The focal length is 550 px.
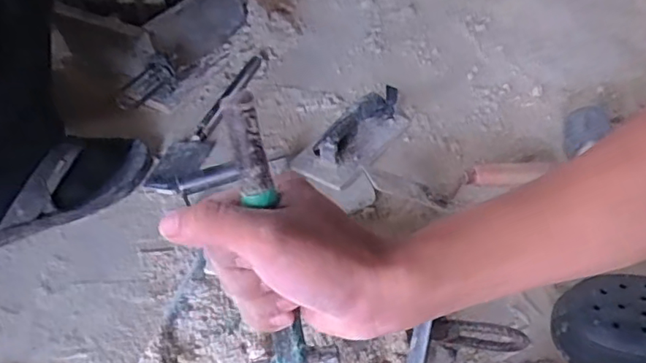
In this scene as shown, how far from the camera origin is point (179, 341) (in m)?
0.470

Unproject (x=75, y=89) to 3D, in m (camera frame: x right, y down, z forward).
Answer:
(-0.375, -0.139, 0.943)

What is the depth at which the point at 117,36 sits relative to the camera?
2.793 ft

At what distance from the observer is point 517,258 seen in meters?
0.280

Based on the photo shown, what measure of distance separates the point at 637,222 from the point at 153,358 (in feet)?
1.229

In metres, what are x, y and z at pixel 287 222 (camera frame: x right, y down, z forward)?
(-0.015, 0.019, 0.259)

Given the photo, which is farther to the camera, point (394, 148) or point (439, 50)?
point (439, 50)

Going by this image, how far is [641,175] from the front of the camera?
28.3 centimetres

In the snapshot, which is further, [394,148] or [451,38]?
[451,38]

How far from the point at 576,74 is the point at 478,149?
274 mm

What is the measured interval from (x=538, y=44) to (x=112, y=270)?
2.567 feet

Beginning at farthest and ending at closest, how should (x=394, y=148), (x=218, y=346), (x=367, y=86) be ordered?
(x=367, y=86) → (x=394, y=148) → (x=218, y=346)

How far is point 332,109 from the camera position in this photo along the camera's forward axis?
2.799ft

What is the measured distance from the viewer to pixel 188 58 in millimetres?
909

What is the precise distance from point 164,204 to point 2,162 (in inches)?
6.93

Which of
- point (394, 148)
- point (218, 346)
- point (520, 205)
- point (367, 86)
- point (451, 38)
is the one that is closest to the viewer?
point (520, 205)

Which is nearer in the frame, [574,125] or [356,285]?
[356,285]

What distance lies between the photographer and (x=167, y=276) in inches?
26.92

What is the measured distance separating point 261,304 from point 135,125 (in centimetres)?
63.2

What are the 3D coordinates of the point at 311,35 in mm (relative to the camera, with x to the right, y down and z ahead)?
(-13, -257, 1012)

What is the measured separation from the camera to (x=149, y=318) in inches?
25.61

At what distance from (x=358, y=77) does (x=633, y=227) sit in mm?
662

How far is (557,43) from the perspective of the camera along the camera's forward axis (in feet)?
3.180
